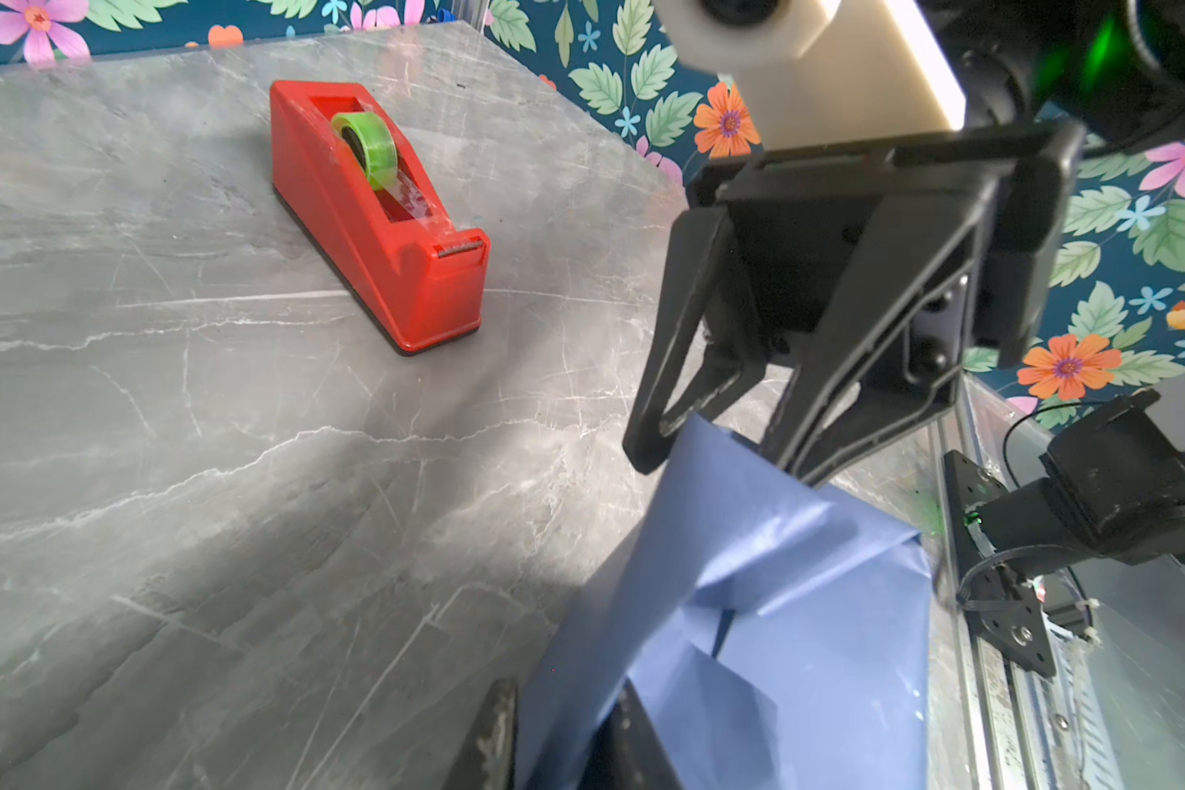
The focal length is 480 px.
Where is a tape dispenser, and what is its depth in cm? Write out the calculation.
Pixel: (382, 214)
Opposite edges: (320, 247), (424, 168)
Size in the image = sqrt((424 - 320)**2 + (247 - 168)**2) = 131 px
Real size ~ 7.9 cm
Distance = focal length * real size / size in the image = 480 * 7.9 / 131 = 28.9 cm
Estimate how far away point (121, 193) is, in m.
0.274
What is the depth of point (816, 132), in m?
0.139
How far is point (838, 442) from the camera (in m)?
0.135
